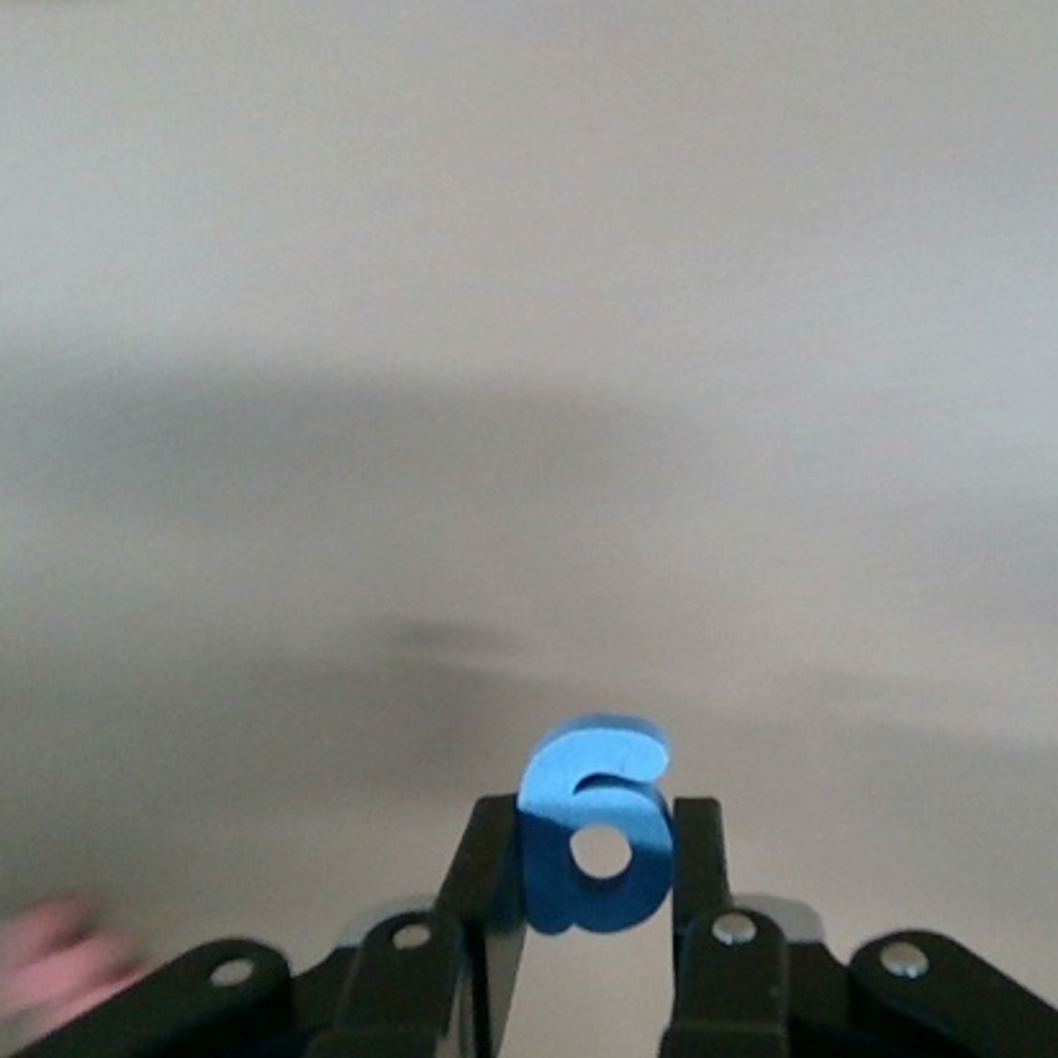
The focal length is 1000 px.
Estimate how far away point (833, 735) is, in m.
0.237
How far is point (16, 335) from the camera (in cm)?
22.7
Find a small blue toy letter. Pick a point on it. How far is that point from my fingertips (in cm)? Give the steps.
Where the fingertips would meet: pixel (598, 846), depth ≈ 16.4 cm
Small blue toy letter: pixel (591, 774), depth ≈ 15.2 cm
Forward = object depth - fingertip depth = 15.2 - 16.4 = -1.2 cm
Right of the fingertips ≈ 0.0 cm
Down from the fingertips ≈ -1.5 cm
Straight-line distance = √(forward² + right² + down²) = √((-1.2)² + 0.0² + (-1.5)²) = 1.9 cm
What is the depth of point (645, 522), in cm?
23.3
